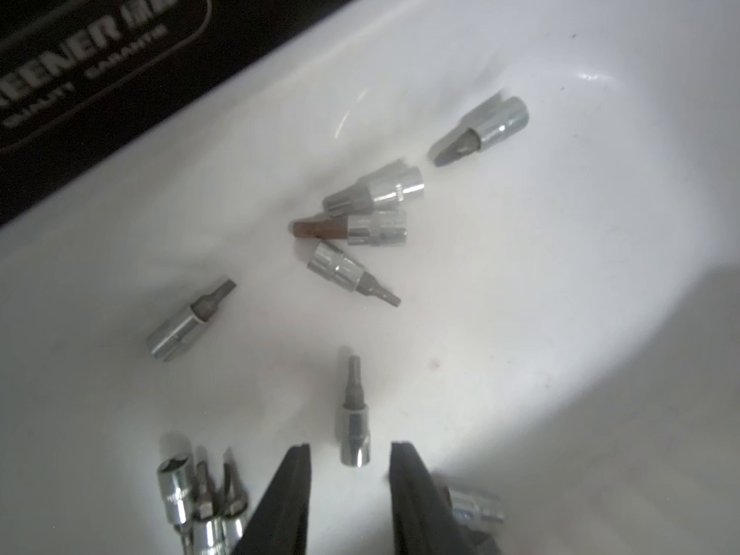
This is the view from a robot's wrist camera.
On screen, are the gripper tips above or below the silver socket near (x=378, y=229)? below
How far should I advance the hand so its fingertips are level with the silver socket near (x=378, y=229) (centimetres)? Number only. 5.1
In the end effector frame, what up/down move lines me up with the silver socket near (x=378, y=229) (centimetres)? 4.4 up
